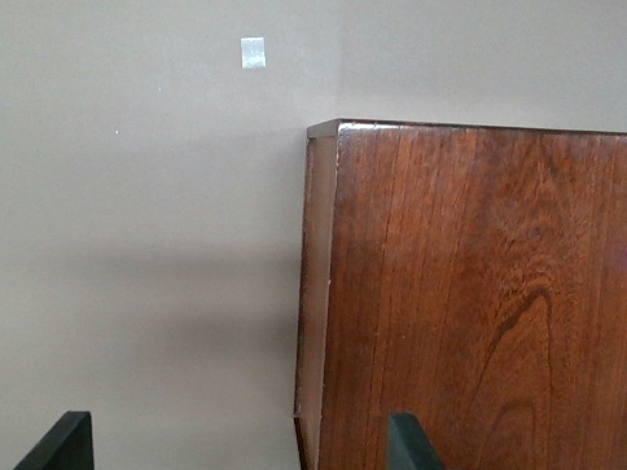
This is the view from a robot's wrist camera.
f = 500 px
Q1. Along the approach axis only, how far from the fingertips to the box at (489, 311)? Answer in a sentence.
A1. The box at (489, 311) is 7.9 inches ahead.

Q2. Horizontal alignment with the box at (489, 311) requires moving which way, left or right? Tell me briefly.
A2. Right!

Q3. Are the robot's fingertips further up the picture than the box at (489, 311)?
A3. No.

